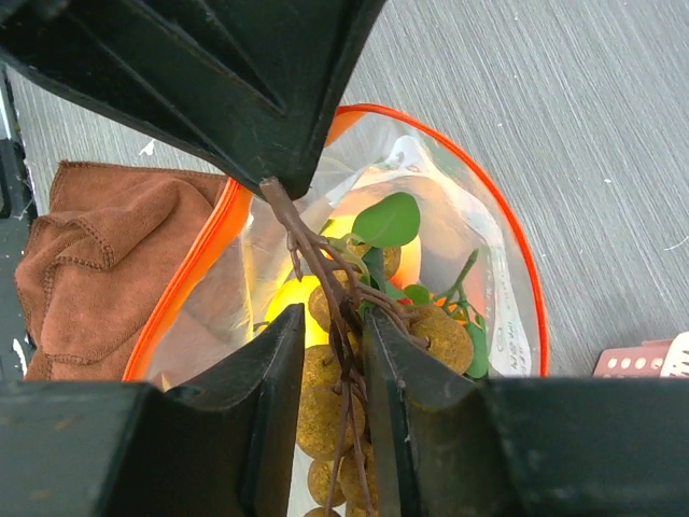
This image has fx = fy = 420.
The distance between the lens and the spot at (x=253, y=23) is 7.4 cm.
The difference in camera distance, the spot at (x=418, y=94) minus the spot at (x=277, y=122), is 29.7 cm.
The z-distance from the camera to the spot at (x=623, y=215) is 38.4 cm.
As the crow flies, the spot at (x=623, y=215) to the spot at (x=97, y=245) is 44.1 cm.
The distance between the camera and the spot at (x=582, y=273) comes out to 37.0 cm.
